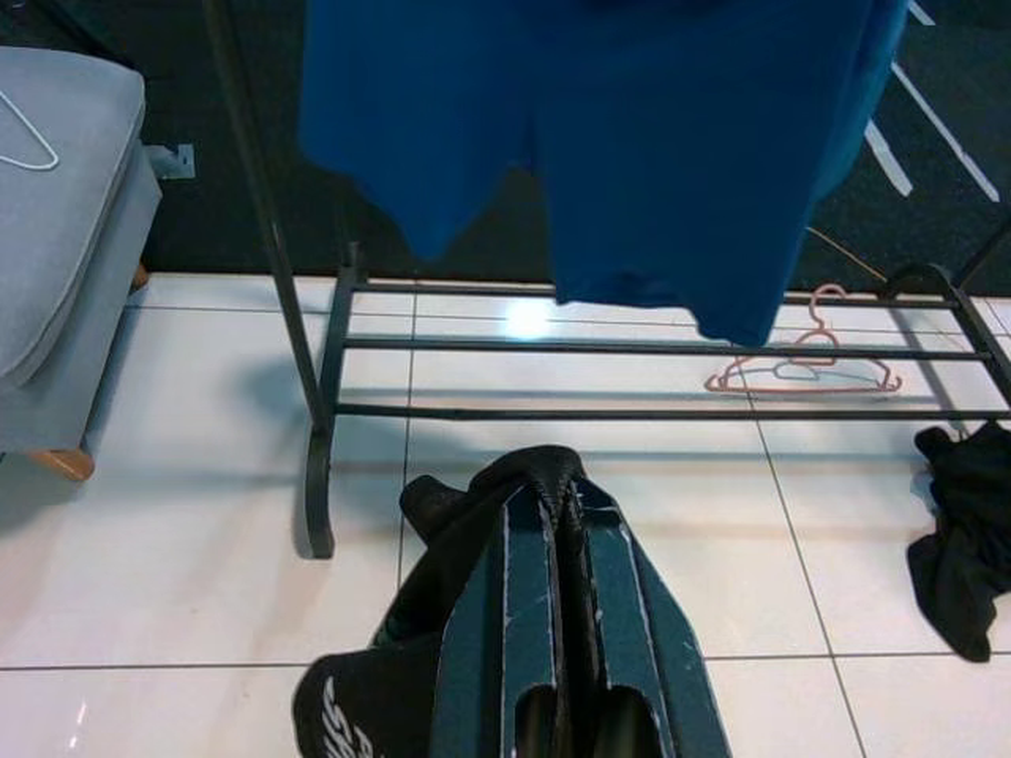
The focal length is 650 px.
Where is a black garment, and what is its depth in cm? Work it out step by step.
Pixel: (959, 567)
Endpoints: (958, 442), (958, 652)
Apparent size = 652 − 442 = 210 px
Real size ≈ 29.1 cm
Depth = focal length × real size / apparent size = 650 × 29.1 / 210 = 90.1 cm
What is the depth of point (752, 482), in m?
0.979
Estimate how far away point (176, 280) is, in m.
1.070
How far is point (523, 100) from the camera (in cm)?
43.4
